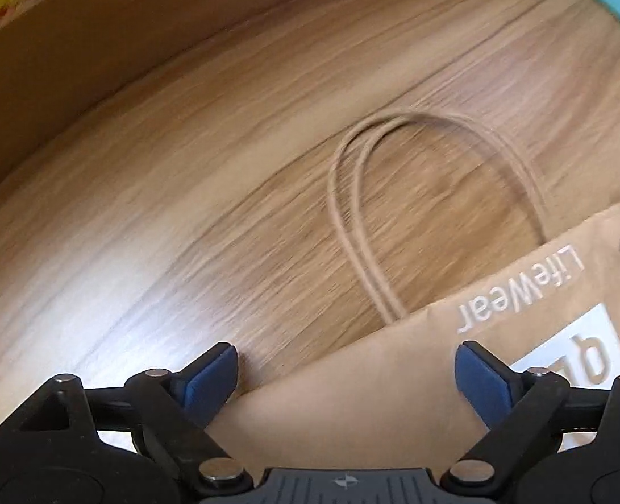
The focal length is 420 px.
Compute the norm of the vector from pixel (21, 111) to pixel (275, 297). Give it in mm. I get 159 mm.
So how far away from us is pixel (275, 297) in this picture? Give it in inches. Somewhere near 7.0 in.
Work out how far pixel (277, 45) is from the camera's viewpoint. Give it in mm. Somewhere near 229 mm.
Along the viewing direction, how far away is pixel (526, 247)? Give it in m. Close to 0.203 m.
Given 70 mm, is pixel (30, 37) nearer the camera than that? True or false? False
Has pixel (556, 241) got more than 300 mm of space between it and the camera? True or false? False
